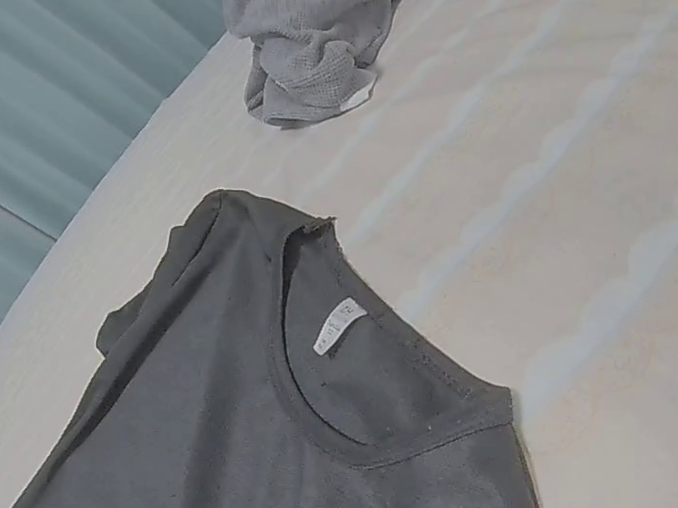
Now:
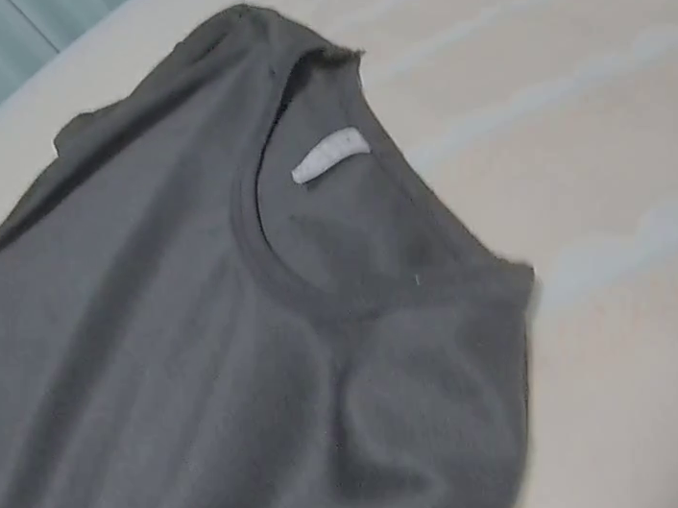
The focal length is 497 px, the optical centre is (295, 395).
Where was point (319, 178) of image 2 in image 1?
[335, 346]
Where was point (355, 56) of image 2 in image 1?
[328, 223]
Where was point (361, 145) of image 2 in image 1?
[359, 311]
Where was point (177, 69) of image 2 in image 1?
[183, 261]
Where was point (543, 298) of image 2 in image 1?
[523, 406]
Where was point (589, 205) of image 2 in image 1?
[540, 320]
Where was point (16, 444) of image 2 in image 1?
out of view
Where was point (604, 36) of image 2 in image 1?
[517, 153]
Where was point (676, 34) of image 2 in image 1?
[572, 130]
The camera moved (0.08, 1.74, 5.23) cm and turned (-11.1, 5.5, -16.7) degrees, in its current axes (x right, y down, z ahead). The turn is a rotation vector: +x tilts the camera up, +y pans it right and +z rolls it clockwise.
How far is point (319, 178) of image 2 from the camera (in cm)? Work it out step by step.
Match in image 1: (335, 346)
Lens distortion: too large to triangulate
Depth by eye ≈ 18.6 cm
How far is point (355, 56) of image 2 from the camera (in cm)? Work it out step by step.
Match in image 1: (328, 223)
Lens distortion: too large to triangulate
Depth by eye ≈ 22.1 cm
